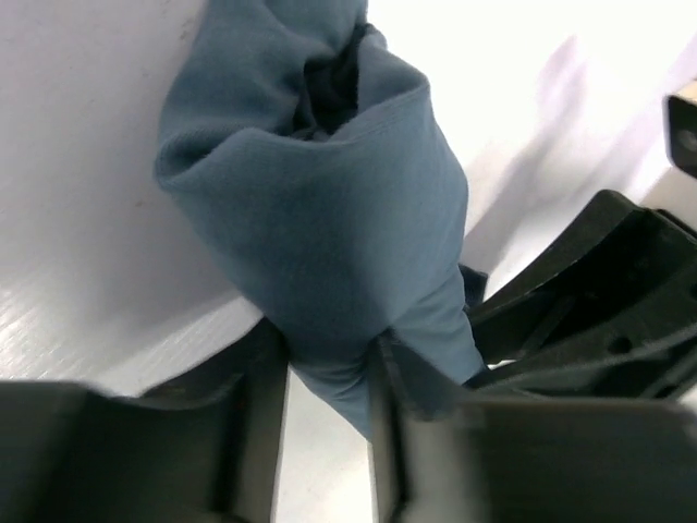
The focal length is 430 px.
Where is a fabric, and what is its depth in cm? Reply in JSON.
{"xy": [306, 158], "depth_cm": 9.1}
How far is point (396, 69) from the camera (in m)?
0.114
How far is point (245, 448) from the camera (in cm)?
7.7
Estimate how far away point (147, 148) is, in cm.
11.6
